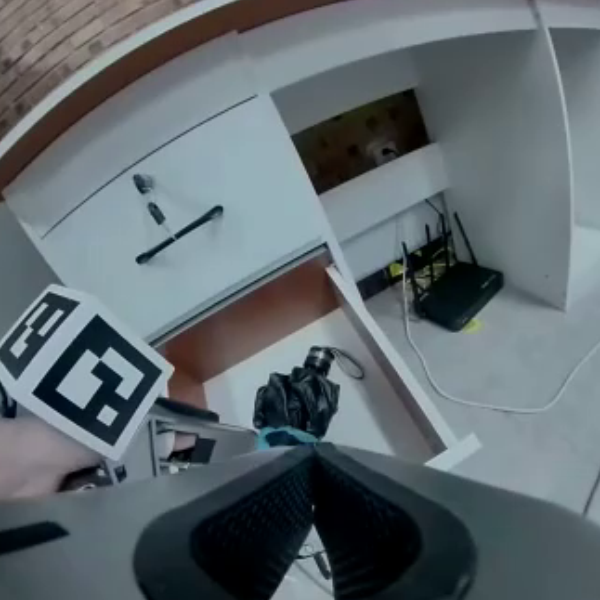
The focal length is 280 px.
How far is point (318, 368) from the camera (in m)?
0.381
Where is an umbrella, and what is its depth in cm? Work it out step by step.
Pixel: (296, 402)
Opposite edges: (268, 379), (338, 403)
Size in the image = sqrt((338 - 268)^2 + (403 - 379)^2) = 74 px
Physical size ≈ 9.4 cm
Depth = focal length * physical size / size in the image = 280 * 9.4 / 74 = 35.6 cm
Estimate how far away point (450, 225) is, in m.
0.866
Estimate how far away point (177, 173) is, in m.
0.262
